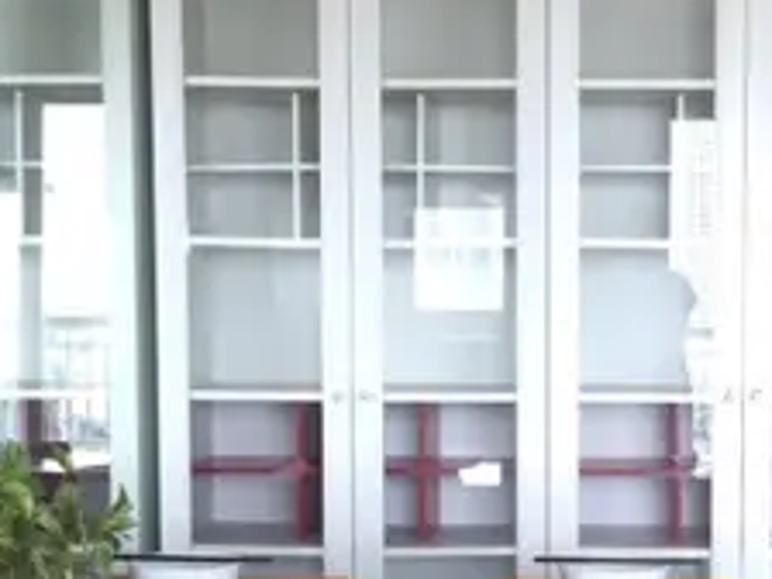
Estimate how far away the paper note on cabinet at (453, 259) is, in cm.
365.4
